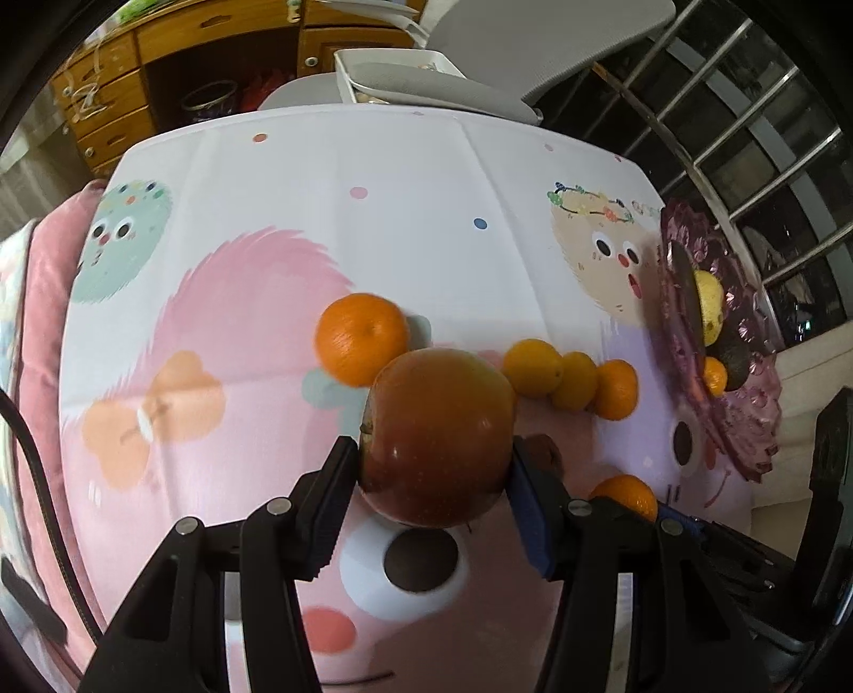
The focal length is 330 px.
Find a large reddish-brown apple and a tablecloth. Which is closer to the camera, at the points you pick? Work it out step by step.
Large reddish-brown apple: at (437, 434), depth ≈ 9.0 cm
Tablecloth: at (331, 176), depth ≈ 20.4 cm
Comparison: 9.0 < 20.4
Closer to the camera: large reddish-brown apple
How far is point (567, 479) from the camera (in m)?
0.184
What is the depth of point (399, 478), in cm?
9.1
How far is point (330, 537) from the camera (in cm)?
7.9
